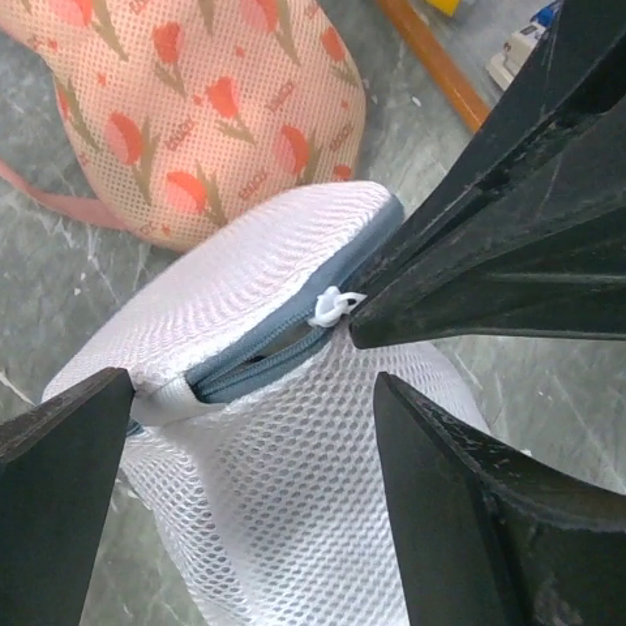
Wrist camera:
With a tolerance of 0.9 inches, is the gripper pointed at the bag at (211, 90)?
no

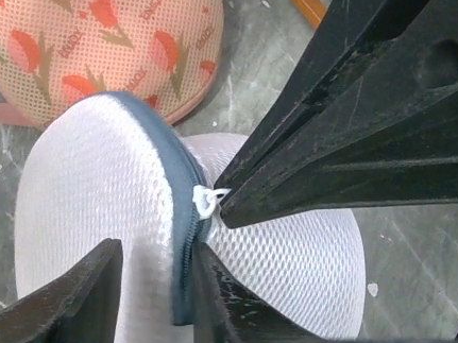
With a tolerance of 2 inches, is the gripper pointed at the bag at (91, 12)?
no

